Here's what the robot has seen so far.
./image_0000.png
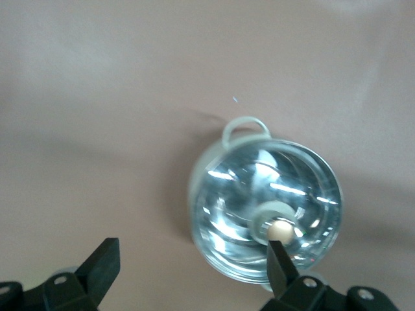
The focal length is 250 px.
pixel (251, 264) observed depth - 431 millimeters.
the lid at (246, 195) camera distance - 498 millimeters.
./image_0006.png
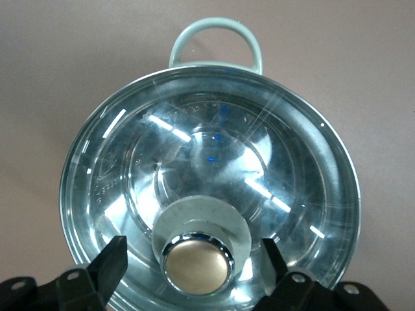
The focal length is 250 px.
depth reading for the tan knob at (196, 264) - 149 millimeters.
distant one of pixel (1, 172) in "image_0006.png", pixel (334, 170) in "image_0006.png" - Pixel (1, 172) in "image_0006.png".
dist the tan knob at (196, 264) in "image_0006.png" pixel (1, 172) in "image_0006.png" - 353 millimeters.
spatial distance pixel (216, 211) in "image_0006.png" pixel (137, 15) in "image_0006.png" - 259 millimeters.
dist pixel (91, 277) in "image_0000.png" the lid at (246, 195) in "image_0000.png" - 403 millimeters.
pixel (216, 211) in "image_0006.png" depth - 166 millimeters.
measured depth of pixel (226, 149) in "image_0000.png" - 377 millimeters.
